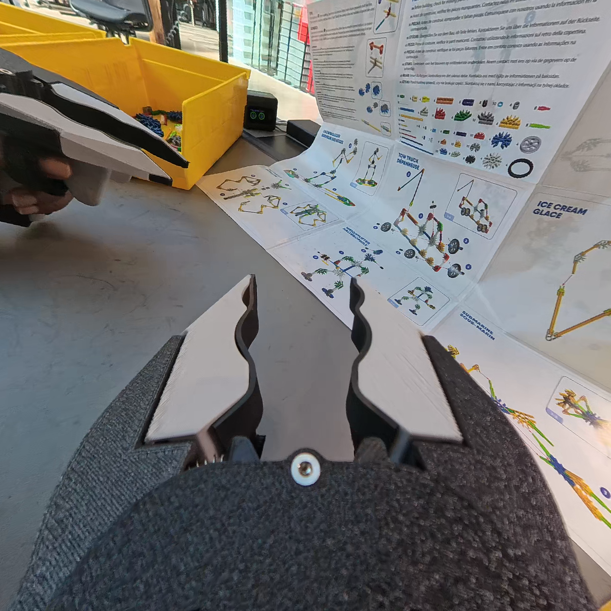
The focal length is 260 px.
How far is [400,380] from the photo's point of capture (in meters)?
0.076

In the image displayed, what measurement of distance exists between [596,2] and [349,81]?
0.253 metres

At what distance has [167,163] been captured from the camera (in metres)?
0.309

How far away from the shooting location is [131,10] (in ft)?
7.857

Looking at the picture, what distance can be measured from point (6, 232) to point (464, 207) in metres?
0.470

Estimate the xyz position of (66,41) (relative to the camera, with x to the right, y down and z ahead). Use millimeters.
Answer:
(-312, -344, 334)

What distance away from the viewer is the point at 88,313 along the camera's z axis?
0.204m

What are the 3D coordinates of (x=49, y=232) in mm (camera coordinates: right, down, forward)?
(-254, -73, 254)

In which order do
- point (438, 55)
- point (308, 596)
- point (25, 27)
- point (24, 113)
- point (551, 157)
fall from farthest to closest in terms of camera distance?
point (25, 27) > point (438, 55) > point (551, 157) > point (24, 113) > point (308, 596)

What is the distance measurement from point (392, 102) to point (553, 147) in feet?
0.613

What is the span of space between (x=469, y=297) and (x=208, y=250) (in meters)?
0.305

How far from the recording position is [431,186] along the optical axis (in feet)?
1.055

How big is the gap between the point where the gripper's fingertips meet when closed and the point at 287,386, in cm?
8.9

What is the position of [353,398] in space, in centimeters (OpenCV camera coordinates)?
(1.4, 2.7, 7.4)

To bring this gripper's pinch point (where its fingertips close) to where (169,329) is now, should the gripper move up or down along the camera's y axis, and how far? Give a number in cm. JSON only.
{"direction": "down", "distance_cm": 3.4}

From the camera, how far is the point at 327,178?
17.28 inches

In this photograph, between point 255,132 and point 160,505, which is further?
point 255,132

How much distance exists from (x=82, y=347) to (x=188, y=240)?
0.477 feet

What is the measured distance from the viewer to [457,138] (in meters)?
0.274

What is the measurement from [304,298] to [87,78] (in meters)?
0.466

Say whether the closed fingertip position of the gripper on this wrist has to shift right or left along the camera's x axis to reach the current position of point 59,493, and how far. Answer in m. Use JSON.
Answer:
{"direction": "left", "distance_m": 0.050}

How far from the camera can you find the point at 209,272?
25.9 centimetres

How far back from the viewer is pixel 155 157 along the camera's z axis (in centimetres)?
30.2

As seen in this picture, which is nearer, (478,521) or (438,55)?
(478,521)

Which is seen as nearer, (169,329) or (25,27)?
(169,329)

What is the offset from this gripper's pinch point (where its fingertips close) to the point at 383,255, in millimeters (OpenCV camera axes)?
(102, -51, 183)

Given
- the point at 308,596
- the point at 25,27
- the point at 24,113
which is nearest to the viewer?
the point at 308,596
